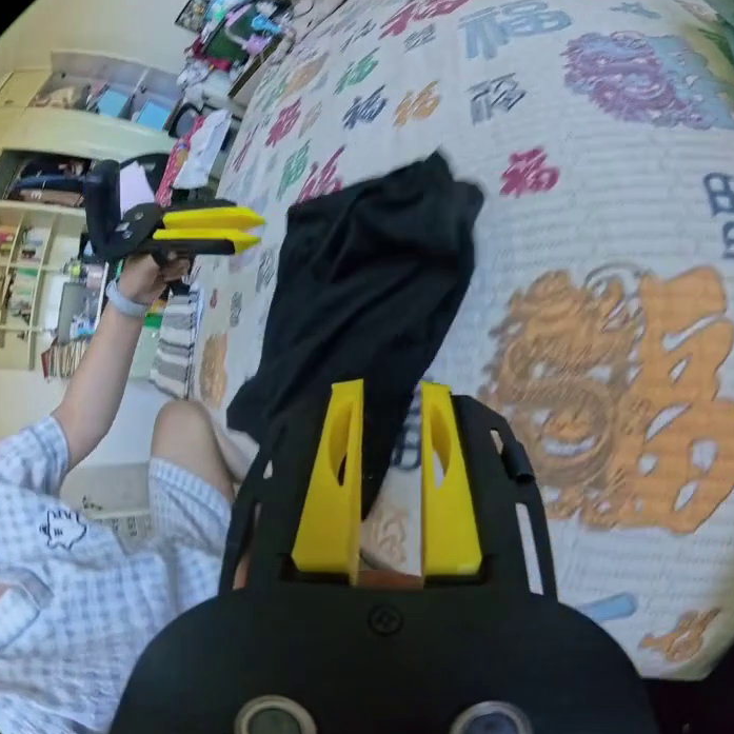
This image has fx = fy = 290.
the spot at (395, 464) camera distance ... 22.5 cm
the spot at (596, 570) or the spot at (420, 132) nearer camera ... the spot at (596, 570)
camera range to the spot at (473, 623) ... 3.8 cm
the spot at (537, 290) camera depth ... 16.0 cm
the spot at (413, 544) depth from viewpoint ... 20.0 cm
